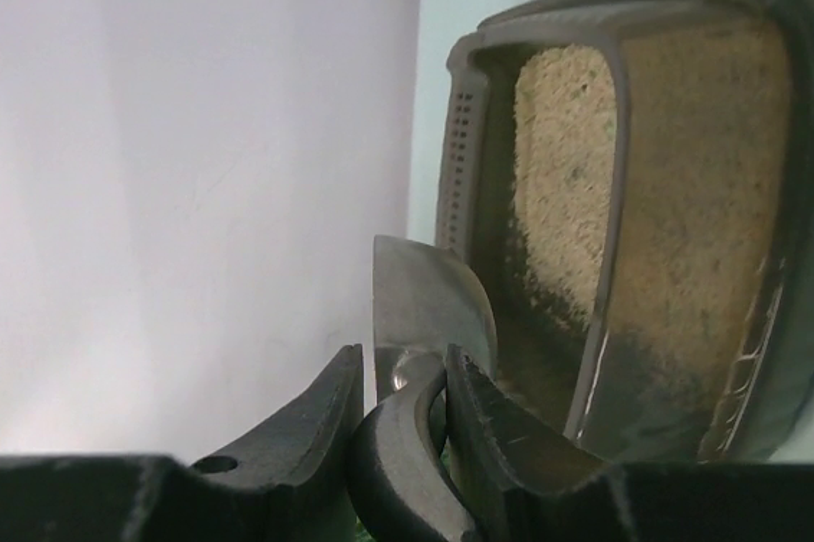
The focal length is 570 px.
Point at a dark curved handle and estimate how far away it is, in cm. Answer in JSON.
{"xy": [406, 499], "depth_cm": 8.7}
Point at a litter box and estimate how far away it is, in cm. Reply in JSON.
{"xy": [660, 258], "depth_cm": 21.0}
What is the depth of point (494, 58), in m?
0.420
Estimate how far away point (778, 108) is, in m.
0.206
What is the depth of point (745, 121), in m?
0.206
